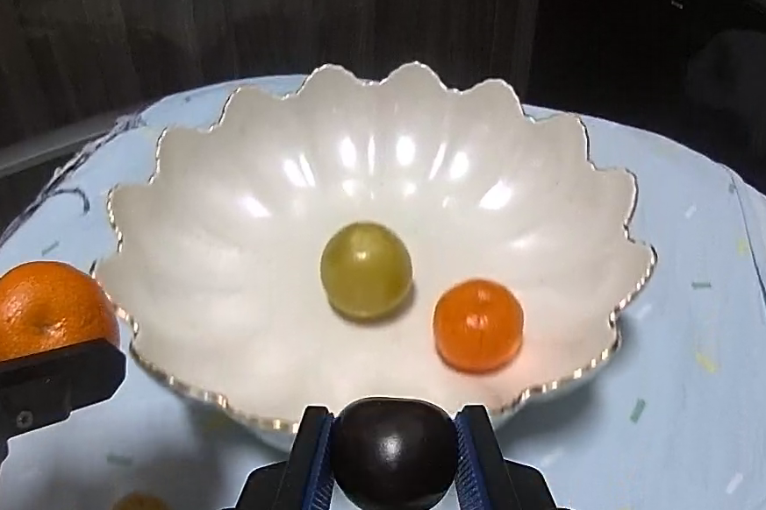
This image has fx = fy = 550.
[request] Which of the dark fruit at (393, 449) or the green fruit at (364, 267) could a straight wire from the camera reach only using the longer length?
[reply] the green fruit
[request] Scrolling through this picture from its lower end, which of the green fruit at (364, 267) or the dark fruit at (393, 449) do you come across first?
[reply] the dark fruit
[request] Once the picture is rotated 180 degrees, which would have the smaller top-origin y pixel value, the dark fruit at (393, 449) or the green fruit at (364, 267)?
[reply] the dark fruit
